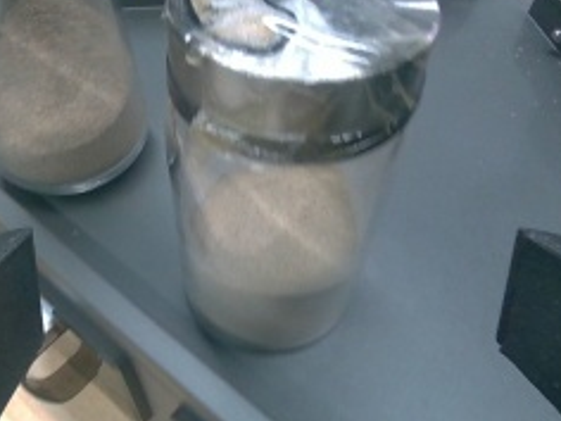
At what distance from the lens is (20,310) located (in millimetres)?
81

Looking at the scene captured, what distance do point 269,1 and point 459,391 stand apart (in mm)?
128

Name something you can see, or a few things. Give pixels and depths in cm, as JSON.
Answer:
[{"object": "tray", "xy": [483, 143], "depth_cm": 23.7}, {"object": "jar", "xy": [291, 153], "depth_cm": 10.4}]

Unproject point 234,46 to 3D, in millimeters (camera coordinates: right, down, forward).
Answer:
(-9, -31, 96)

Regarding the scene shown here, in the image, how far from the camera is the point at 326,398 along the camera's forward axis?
0.158 metres

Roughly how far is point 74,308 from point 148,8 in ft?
0.655

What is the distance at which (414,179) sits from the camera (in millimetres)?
220

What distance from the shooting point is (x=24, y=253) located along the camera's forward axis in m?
0.082

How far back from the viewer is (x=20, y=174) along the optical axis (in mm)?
184

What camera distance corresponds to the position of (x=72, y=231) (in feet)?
0.611

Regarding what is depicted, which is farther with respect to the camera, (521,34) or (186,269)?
(521,34)

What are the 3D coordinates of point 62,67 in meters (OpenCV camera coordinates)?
(-0.069, -0.045, 0.157)

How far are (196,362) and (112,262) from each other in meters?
0.059

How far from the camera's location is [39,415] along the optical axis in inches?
9.35

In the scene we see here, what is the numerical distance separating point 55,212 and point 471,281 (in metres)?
0.155

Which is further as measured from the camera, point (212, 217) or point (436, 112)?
point (436, 112)

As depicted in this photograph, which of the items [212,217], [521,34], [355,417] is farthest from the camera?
[521,34]

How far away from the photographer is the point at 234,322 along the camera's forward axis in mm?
154
